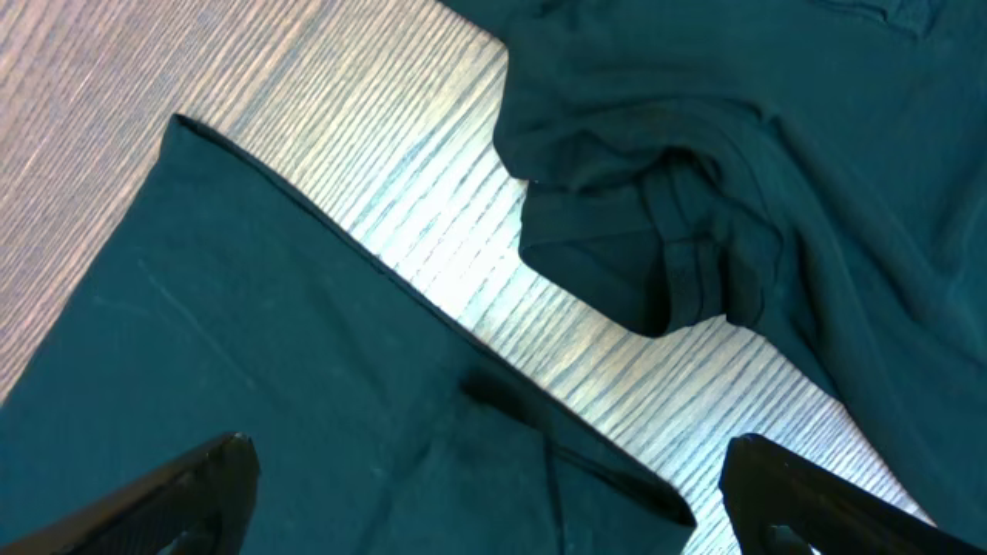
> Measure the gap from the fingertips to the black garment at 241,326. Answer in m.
Around 0.213 m.
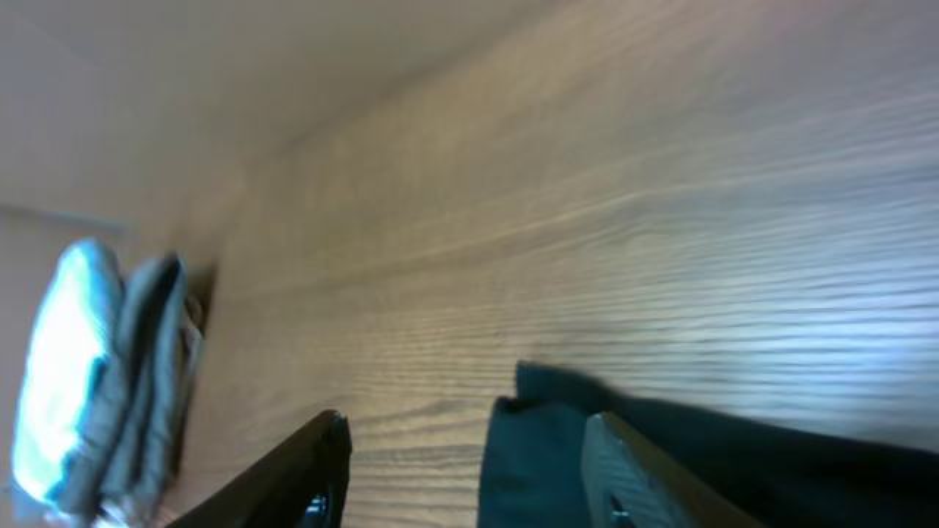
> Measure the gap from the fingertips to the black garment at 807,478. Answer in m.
Around 0.148 m.
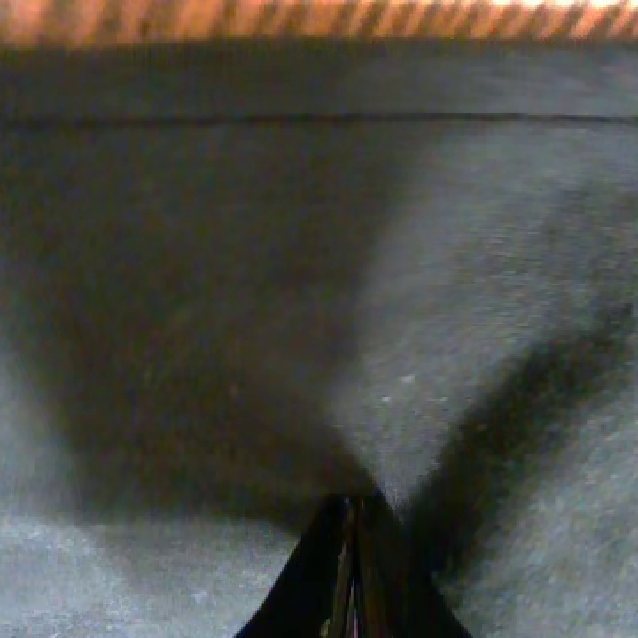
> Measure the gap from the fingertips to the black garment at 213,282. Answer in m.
Around 0.047 m.
